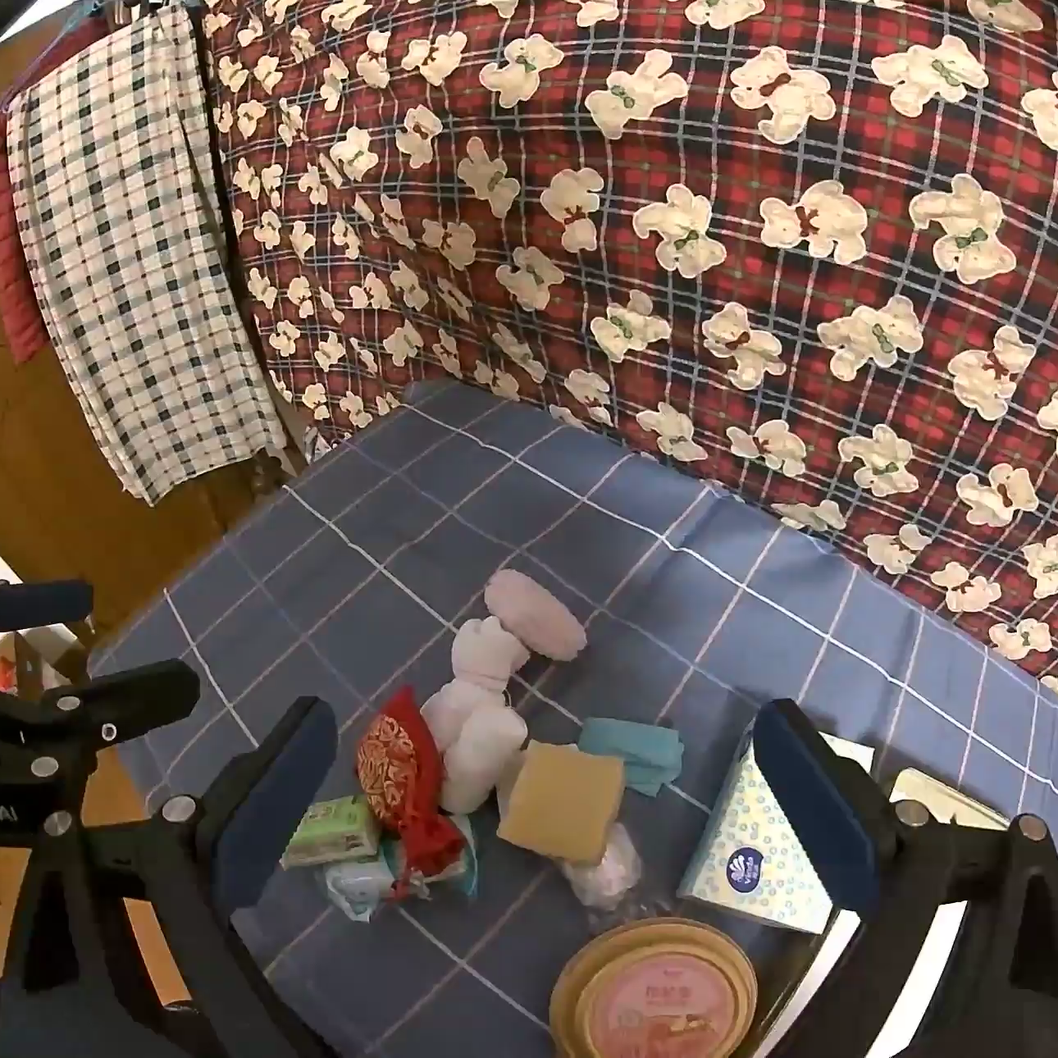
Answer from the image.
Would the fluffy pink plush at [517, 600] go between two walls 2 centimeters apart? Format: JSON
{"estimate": false}
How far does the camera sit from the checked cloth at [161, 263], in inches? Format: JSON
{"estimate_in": 22.4}
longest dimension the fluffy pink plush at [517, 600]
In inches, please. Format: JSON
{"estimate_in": 3.2}
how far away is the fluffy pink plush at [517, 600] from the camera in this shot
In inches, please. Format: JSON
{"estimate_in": 13.4}
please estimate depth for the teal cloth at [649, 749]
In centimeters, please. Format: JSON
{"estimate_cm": 31.6}
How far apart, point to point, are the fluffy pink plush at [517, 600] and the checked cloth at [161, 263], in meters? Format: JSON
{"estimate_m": 0.867}
